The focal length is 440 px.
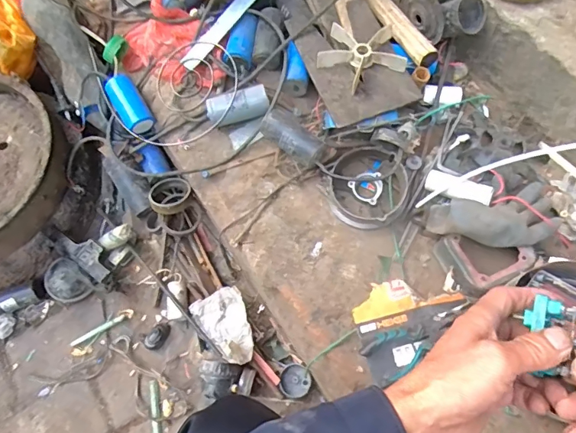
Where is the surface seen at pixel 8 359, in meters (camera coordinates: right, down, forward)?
(-0.531, 0.272, 0.837)

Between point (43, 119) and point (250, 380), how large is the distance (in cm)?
61.0

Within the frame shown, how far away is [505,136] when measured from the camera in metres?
0.74

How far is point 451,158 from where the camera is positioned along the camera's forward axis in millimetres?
742

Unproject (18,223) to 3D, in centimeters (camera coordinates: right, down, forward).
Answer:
(-47.7, 1.3, 78.2)

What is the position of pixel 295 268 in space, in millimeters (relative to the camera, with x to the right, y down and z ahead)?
(12, 83, 713)

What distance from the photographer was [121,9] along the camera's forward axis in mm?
896

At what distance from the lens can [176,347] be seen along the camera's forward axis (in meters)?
0.82

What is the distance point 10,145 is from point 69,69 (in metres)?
0.19

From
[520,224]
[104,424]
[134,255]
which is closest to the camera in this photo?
[520,224]

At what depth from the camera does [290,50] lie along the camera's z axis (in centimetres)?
75.8

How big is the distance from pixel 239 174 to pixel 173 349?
1.153 ft

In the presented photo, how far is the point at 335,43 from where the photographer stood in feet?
2.55

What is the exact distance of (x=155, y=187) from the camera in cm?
86.9

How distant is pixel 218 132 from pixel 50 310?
0.48 metres

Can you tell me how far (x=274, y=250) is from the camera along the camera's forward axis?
2.344 feet

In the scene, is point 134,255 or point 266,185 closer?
point 266,185

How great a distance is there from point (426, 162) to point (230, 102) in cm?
34.5

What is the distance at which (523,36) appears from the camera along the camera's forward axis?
680mm

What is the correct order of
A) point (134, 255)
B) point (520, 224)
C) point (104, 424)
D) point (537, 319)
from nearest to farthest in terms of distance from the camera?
point (537, 319)
point (520, 224)
point (104, 424)
point (134, 255)

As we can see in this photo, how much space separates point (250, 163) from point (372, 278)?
28.0cm

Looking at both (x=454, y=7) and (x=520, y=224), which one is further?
(x=454, y=7)
